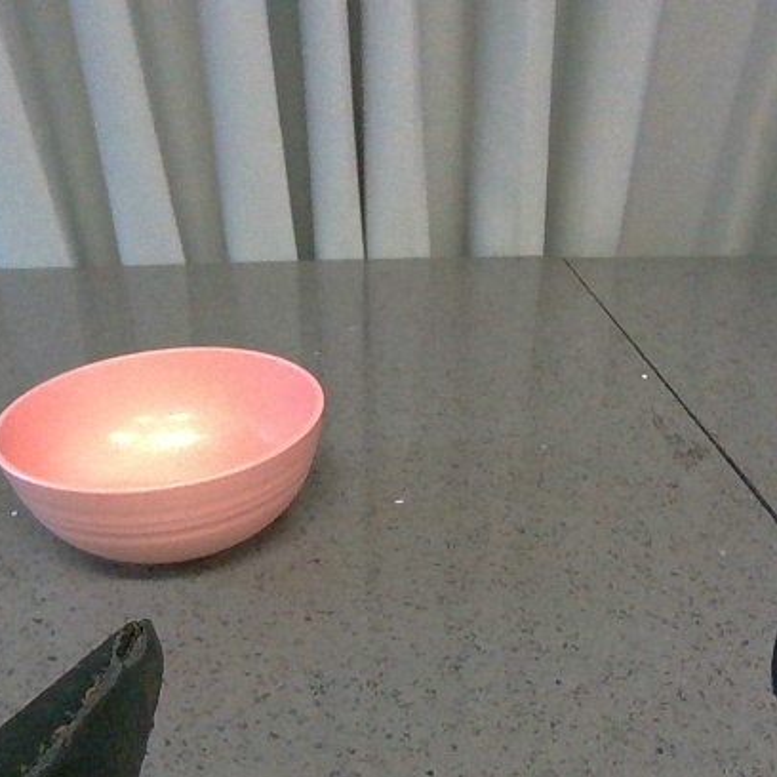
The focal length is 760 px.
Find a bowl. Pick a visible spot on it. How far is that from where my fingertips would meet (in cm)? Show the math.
Where the fingertips would meet: at (443, 636), depth ≈ 10.0 cm
Bowl: at (164, 456), depth ≈ 37.8 cm
Ahead = object depth - fingertip depth = 37.8 - 10.0 = 27.8 cm
Right of the fingertips ≈ -11.7 cm
Down from the fingertips ≈ -2.7 cm
Straight-line distance = √(ahead² + right² + down²) = √(27.8² + (-11.7)² + (-2.7)²) = 30.3 cm
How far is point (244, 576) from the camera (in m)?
0.309
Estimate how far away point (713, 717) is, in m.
0.241
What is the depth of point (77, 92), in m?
0.668
